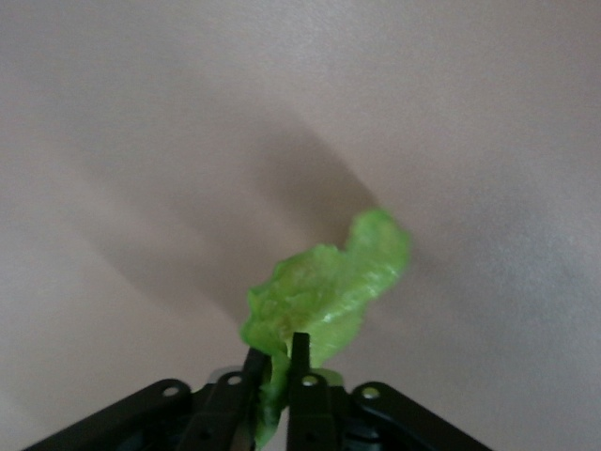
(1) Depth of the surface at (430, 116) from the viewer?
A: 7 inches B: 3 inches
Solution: A
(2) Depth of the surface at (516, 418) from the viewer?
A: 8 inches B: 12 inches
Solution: A
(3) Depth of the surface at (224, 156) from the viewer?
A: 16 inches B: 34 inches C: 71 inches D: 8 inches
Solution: D
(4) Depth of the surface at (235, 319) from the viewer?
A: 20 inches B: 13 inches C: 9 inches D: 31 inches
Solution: C
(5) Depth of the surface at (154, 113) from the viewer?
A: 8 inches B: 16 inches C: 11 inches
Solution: A
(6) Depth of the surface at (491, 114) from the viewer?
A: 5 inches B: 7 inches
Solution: B
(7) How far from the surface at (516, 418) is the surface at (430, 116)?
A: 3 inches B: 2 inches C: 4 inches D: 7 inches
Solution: D
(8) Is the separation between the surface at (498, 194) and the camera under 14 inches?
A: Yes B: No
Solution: A
